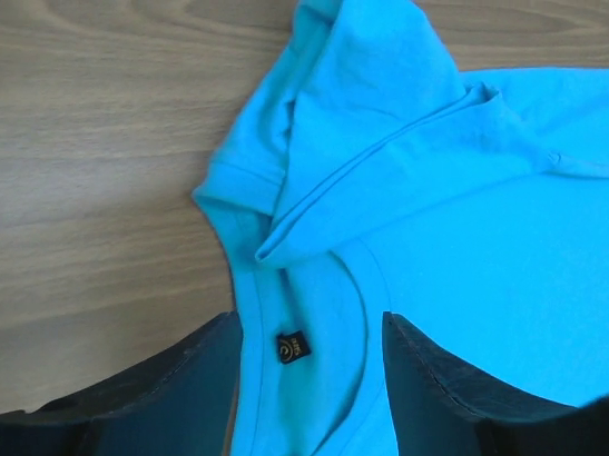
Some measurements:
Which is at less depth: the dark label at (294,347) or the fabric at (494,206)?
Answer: the dark label
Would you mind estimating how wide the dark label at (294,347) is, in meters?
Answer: 0.015 meters
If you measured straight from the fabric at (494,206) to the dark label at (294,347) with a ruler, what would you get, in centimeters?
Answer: 15.7 centimeters
